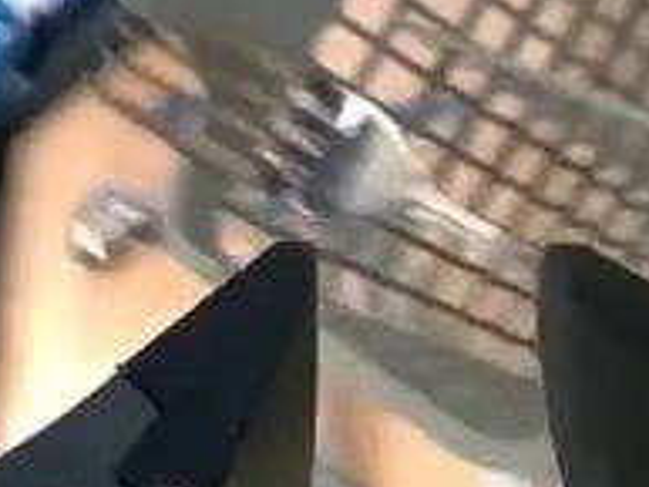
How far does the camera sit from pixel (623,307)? 92 mm
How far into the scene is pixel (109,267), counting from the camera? 559 mm
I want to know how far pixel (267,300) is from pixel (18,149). 621 mm
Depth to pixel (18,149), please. 683 mm
